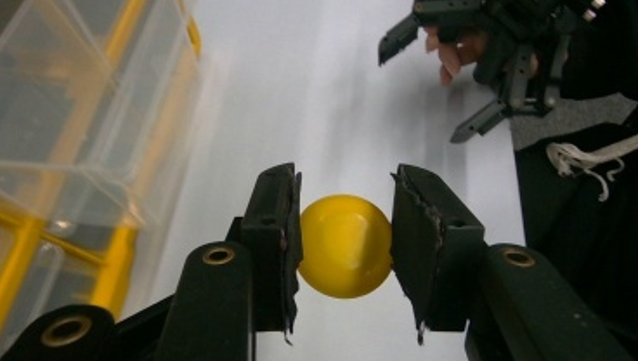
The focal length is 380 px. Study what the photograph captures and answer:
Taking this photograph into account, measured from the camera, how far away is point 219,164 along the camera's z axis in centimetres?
36.3

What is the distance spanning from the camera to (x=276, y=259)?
2.96 inches

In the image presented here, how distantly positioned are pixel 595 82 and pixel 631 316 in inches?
8.09

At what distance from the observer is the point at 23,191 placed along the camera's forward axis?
177 mm

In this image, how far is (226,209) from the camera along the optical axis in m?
0.342

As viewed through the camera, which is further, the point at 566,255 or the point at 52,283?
the point at 566,255

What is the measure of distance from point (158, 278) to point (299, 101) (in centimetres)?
21.8

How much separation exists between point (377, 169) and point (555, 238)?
0.193 m

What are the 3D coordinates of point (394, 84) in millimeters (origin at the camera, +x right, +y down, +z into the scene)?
(80, -103, 404)

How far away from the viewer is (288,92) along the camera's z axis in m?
0.401

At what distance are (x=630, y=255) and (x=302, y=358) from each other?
29.9 cm

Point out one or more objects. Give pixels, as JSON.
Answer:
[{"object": "yellow ball", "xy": [345, 247]}]

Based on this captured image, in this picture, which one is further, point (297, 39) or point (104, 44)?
point (297, 39)

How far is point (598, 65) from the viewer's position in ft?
1.111

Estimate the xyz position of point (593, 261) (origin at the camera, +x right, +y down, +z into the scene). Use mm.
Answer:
(252, 74, 348)

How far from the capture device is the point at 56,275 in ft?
0.740

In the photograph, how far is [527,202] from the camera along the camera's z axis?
400mm

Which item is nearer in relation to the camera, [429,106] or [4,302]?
[4,302]
